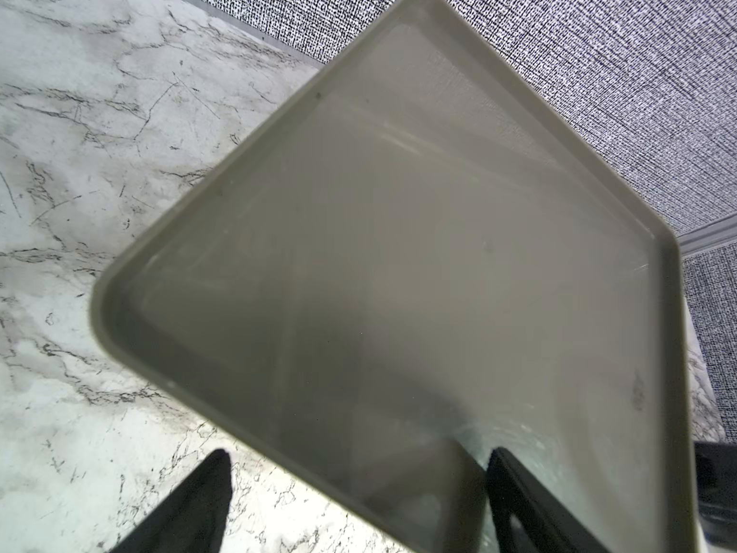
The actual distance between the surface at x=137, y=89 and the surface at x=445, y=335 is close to 35.4 cm.
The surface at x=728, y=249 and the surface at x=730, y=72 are 40.0 cm apart.
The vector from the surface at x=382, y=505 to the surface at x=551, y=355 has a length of 8.6 cm.
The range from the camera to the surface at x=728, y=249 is 68.6 cm.
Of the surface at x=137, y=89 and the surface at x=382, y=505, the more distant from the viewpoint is the surface at x=137, y=89.
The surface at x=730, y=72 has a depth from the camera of 44.6 cm.
